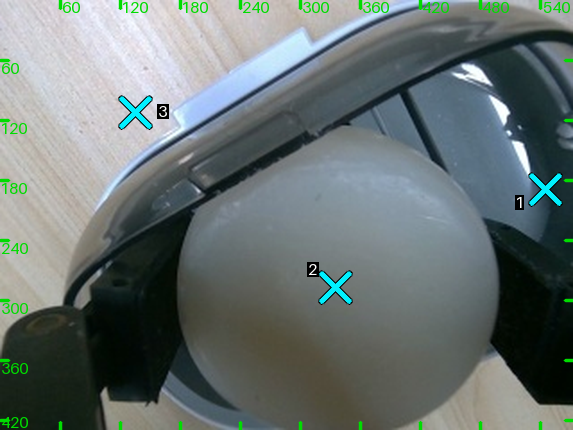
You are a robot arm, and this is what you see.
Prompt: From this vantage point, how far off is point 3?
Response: 13.5 centimetres.

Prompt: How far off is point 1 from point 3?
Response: 13.3 centimetres.

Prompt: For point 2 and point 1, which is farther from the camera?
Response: Point 1.

